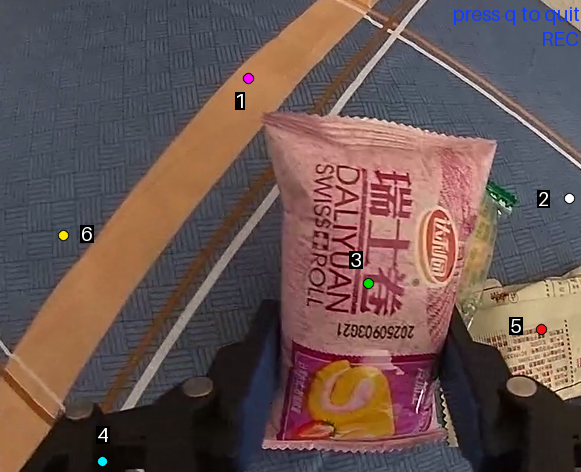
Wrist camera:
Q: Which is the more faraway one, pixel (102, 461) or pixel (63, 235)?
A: pixel (63, 235)
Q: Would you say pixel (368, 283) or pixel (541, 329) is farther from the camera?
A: pixel (541, 329)
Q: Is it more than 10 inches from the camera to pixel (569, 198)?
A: no
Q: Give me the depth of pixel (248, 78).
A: 6.4 inches
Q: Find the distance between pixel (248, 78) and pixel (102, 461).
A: 5.9 inches
